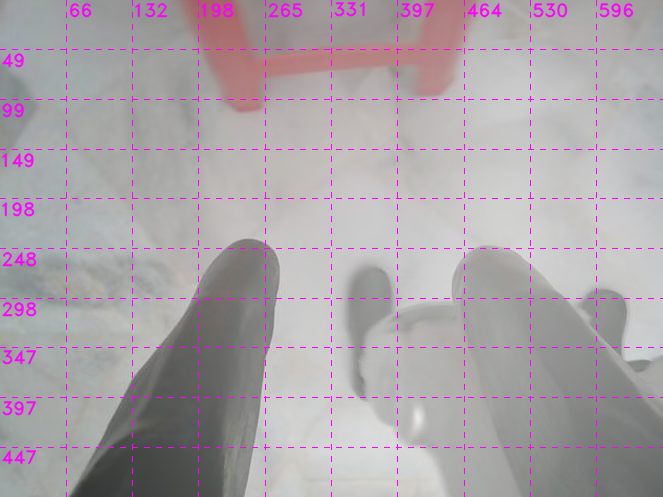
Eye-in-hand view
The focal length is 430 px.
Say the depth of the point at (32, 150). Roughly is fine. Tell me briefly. 668mm, roughly.
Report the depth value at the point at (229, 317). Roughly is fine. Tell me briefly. Around 70mm.
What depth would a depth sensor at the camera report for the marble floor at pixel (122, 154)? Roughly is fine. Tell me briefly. The depth is 657mm.
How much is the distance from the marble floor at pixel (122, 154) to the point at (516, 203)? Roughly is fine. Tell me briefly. ~600mm
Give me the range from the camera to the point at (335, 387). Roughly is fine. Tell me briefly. That's 647mm.
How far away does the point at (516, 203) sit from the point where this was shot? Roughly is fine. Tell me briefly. I'd say 626mm.
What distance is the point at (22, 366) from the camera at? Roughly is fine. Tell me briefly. I'd estimate 681mm.
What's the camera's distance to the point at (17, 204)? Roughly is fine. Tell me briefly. About 673mm.
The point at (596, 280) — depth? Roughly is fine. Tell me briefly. Depth: 623mm.
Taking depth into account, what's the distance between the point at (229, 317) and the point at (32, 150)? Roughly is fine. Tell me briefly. Close to 767mm.
